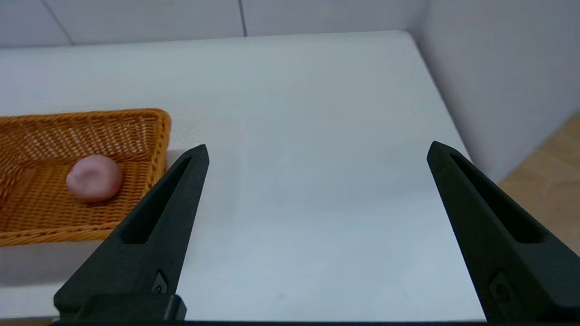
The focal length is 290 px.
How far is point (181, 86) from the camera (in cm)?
60.9
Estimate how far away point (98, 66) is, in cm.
66.4
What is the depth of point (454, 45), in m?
0.56
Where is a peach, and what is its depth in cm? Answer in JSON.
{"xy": [94, 178], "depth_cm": 41.9}
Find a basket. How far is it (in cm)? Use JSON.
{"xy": [54, 131], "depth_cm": 44.4}
